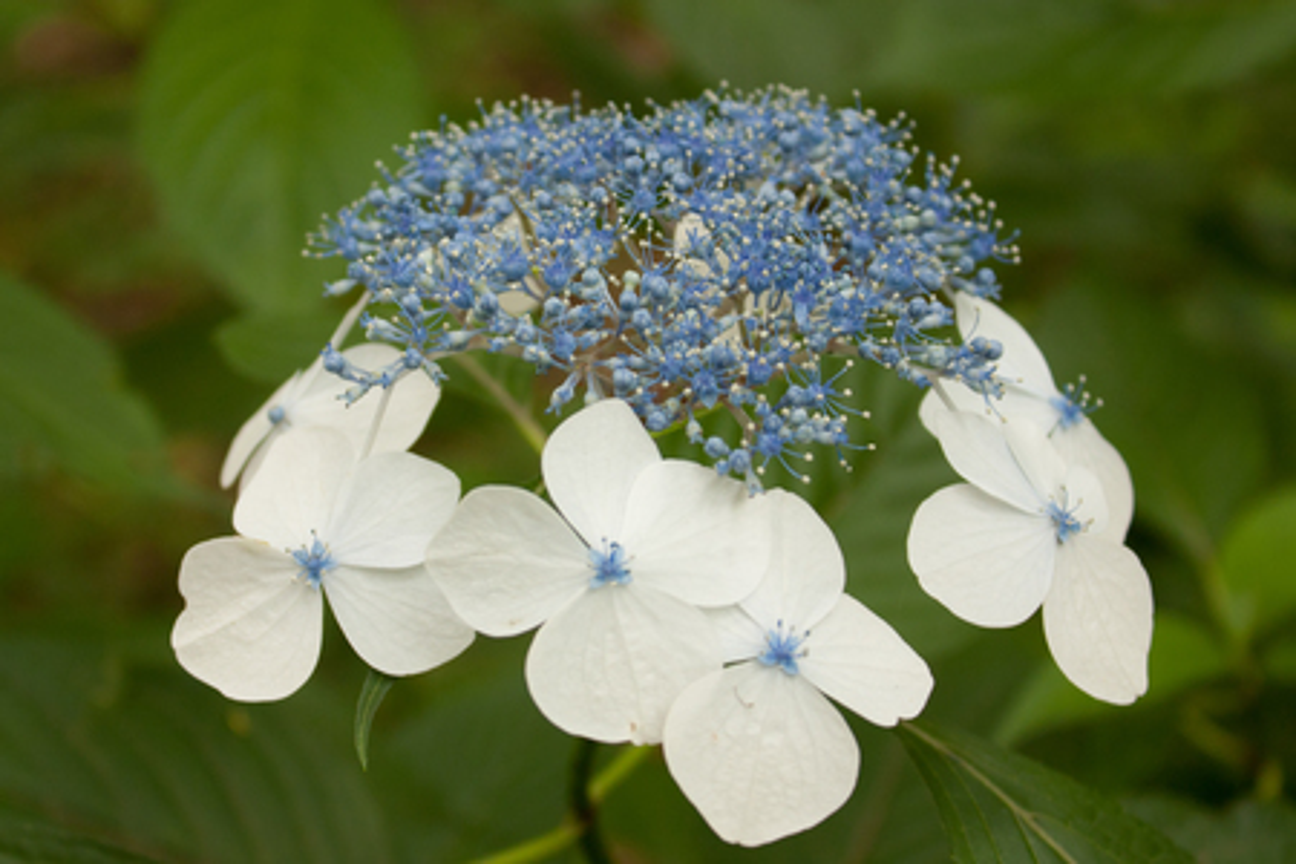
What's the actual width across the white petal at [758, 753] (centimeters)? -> 2.3 cm
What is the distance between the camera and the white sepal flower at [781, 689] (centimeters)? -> 19.1 cm
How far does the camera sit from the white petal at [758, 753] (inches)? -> 7.4 in
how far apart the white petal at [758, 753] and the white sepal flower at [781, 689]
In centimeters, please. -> 0.8 cm
